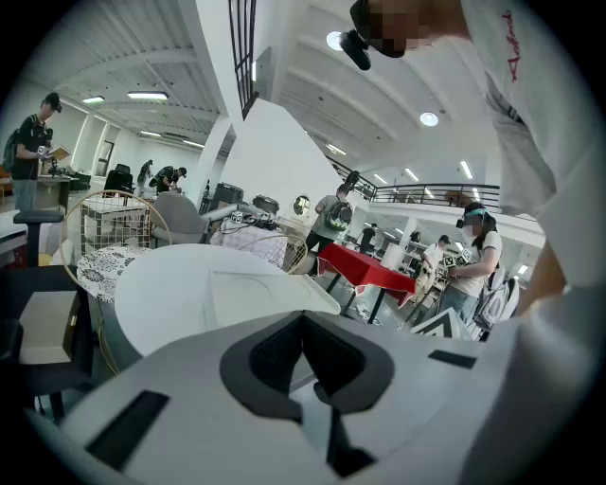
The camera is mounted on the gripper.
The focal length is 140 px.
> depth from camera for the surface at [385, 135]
493cm
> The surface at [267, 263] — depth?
58cm
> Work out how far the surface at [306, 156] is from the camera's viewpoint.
352cm
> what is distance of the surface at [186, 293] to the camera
26cm
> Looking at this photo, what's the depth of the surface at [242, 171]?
322cm
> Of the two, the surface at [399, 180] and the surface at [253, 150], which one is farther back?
The surface at [399, 180]
